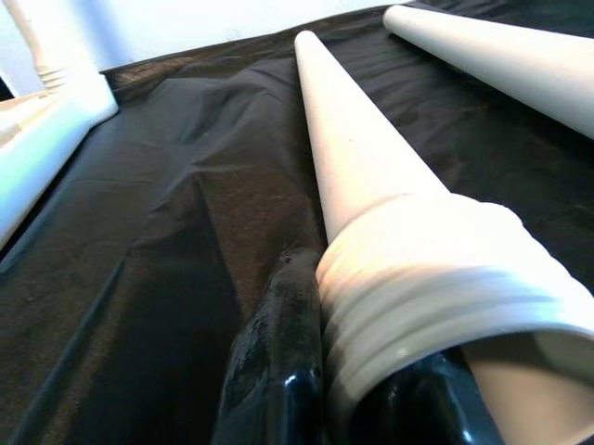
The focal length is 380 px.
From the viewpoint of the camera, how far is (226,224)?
155 millimetres

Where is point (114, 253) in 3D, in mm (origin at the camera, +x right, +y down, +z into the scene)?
(-74, 14, 152)

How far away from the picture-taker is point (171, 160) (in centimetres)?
22.8

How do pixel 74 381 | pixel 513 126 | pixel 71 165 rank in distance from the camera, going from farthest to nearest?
1. pixel 71 165
2. pixel 513 126
3. pixel 74 381

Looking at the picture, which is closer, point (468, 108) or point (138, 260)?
point (138, 260)

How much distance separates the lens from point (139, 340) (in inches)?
4.59

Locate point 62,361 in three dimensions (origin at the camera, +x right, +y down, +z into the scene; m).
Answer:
(-0.072, 0.044, 0.115)

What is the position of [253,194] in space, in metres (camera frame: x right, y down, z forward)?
(-0.019, -0.011, 0.169)

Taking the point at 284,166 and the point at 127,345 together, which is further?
the point at 284,166

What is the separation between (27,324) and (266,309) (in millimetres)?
115

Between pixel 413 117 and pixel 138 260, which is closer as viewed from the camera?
pixel 138 260

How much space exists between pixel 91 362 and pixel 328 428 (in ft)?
0.276

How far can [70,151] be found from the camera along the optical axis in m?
0.266

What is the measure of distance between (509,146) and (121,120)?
291 mm

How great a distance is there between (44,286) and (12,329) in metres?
0.020

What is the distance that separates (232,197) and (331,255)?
0.094m

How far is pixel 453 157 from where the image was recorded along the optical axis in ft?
0.563

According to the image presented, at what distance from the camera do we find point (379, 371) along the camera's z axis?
0.187 ft

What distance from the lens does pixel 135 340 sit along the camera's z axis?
0.383 ft

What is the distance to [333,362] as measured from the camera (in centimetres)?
6.4

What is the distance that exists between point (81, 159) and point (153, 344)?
0.194 m

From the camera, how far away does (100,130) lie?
1.001 feet

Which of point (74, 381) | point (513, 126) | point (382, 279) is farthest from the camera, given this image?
point (513, 126)
